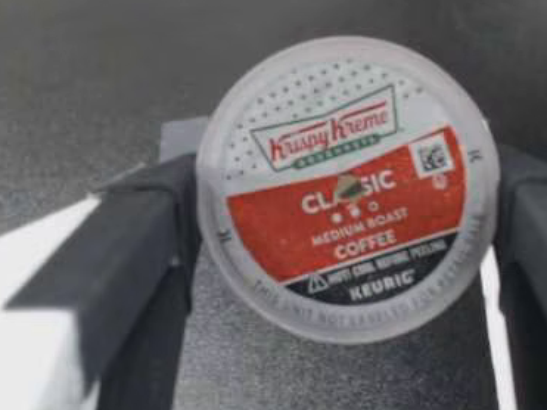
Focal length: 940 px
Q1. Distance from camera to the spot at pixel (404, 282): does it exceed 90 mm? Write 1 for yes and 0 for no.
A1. 1

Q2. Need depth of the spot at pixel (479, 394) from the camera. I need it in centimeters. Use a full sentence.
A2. The distance between the lens and the spot at pixel (479, 394) is 27.0 cm.

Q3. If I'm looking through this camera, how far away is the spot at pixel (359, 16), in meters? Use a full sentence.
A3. Seen from the camera, the spot at pixel (359, 16) lies at a depth of 0.361 m.

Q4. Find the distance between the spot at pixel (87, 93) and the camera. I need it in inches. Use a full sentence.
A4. From the lens, the spot at pixel (87, 93) is about 14.7 in away.

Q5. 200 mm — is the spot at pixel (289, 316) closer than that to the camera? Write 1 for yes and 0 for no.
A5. 1

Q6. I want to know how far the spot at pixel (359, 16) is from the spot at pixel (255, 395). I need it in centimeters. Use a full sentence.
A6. The spot at pixel (359, 16) and the spot at pixel (255, 395) sit about 15.5 cm from each other.

